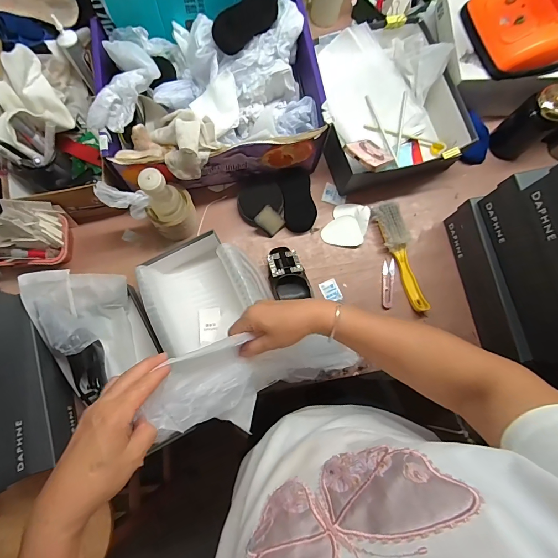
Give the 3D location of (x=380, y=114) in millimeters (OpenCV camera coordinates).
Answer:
(211, -349, 754)

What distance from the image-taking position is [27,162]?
0.61 metres

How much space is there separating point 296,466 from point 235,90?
1.974 ft

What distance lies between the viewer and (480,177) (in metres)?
0.77

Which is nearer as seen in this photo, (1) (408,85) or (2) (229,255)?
(2) (229,255)

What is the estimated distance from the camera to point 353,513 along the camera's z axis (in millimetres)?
255

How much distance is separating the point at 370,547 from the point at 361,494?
0.04 metres

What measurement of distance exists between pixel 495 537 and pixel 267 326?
10.83 inches

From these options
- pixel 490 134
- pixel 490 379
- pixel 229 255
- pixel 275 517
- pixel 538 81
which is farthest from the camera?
pixel 490 134

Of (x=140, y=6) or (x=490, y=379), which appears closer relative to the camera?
(x=490, y=379)

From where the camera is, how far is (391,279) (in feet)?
2.33

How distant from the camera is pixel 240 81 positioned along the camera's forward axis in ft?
2.11

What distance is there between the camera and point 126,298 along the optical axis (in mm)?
633

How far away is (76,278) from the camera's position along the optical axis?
1.989 ft

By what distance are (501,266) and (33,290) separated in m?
0.82

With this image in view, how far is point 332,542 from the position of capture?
0.25m

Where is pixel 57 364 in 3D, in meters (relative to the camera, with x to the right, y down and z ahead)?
(-0.398, 0.153, 0.576)

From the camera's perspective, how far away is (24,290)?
0.56m

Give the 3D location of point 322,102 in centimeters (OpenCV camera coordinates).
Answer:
(7.3, -31.1, 61.8)

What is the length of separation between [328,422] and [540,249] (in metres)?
0.39

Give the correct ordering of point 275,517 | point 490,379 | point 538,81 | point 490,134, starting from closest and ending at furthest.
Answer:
point 275,517
point 490,379
point 538,81
point 490,134

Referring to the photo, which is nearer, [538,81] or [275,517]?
[275,517]

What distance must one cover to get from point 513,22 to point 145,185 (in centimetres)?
69.9
